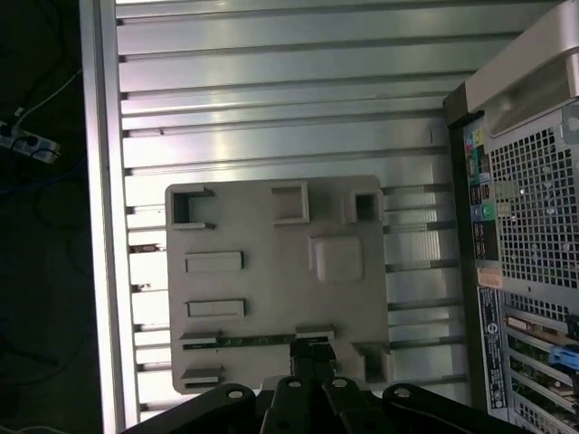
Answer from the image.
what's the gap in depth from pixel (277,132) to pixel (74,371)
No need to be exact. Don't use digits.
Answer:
seventy-nine centimetres
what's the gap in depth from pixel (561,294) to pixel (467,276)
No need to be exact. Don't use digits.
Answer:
eleven centimetres
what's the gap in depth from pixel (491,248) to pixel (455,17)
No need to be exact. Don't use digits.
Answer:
five centimetres
